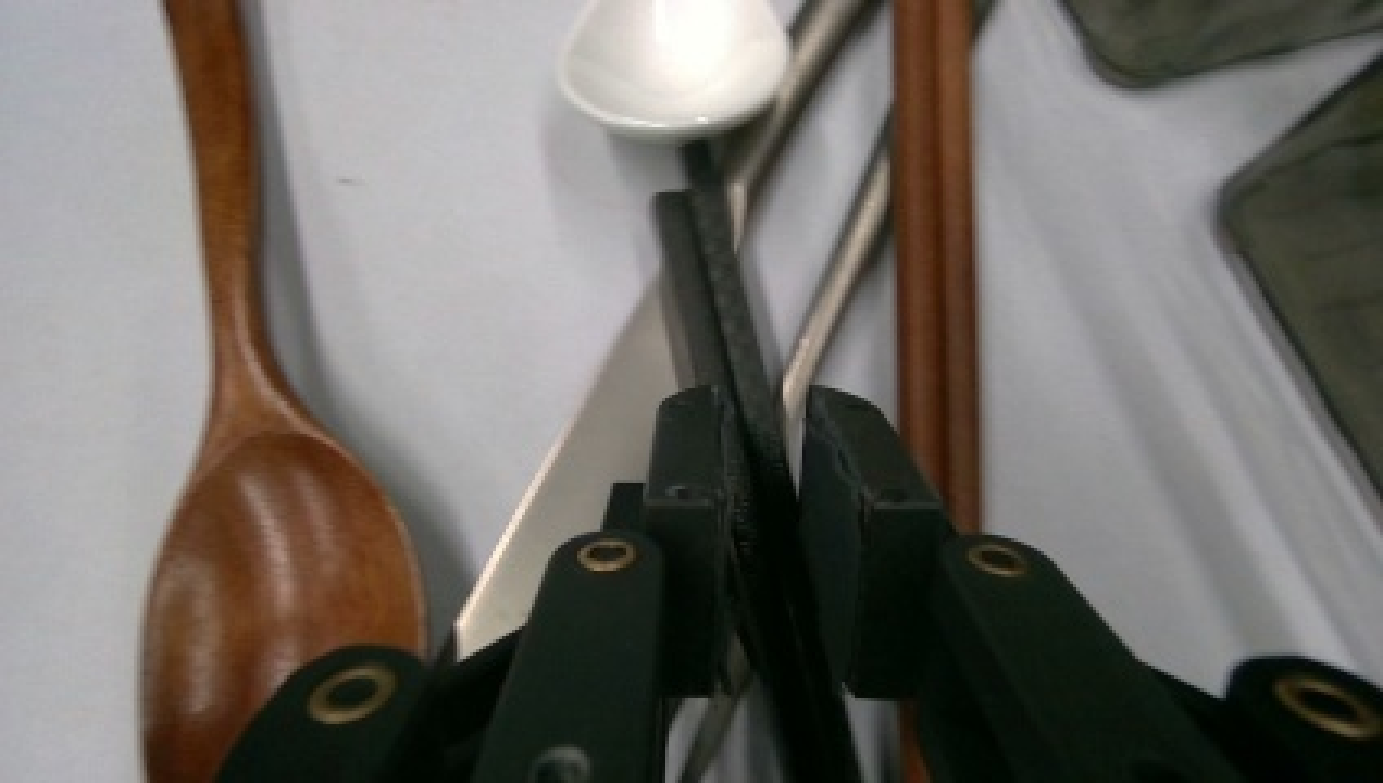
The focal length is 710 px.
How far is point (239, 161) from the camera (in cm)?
13.2
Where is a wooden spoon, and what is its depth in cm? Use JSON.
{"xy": [285, 575], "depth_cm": 10.0}
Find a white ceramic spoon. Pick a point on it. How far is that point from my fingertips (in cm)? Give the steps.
Where the fingertips would meet: pixel (746, 433), depth ≈ 11.2 cm
White ceramic spoon: pixel (673, 63), depth ≈ 13.2 cm
Ahead = object depth − fingertip depth = 13.2 − 11.2 = 2.0 cm
Right of the fingertips ≈ -1.2 cm
Down from the fingertips ≈ -6.8 cm
Distance = √(ahead² + right² + down²) = √(2.0² + (-1.2)² + (-6.8)²) = 7.2 cm
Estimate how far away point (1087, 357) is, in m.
0.123
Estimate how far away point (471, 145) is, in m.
0.141
